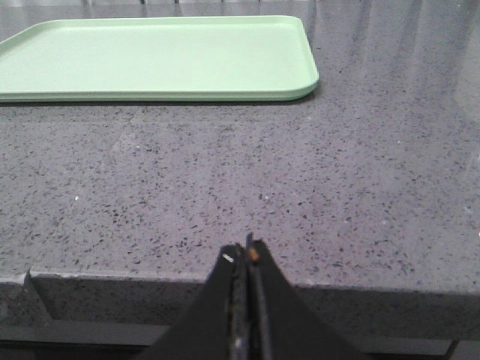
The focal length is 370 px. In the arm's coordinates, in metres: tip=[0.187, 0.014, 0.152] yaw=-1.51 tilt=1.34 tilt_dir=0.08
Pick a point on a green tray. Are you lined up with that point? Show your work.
Green tray: pixel (223, 58)
Spot straight below the gripper: (254, 357)
Error right in the image ≈ -0.023 m
Error up in the image ≈ 0.339 m
Image right, in the arm's axes = (cos(yaw), sin(yaw)) = (cos(-1.51), sin(-1.51)) = (0.061, -0.998)
Image up, in the arm's axes = (-sin(yaw), cos(yaw)) = (0.998, 0.061)
Move = error right × image right + error up × image up = -0.023 × (0.061, -0.998) + 0.339 × (0.998, 0.061) = (0.337, 0.044) m
New position = tip + move = (0.187, 0.014) + (0.337, 0.044) = (0.524, 0.058) m
Distance to move = √(0.337² + 0.044²) = 0.340 m
Lined up (within 0.02 m)? 0.340 ≥ 0.02, so no
